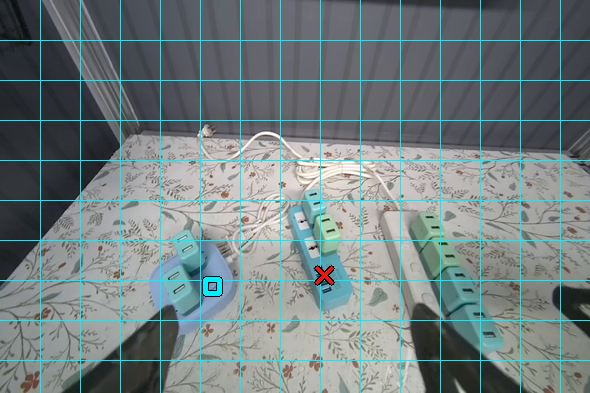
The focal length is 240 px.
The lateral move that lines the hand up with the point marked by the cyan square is 4.2 inches left.
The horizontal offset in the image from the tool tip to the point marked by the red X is 1.8 inches right.
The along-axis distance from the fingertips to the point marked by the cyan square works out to 6.5 inches.
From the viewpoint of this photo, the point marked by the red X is 13.1 inches away.
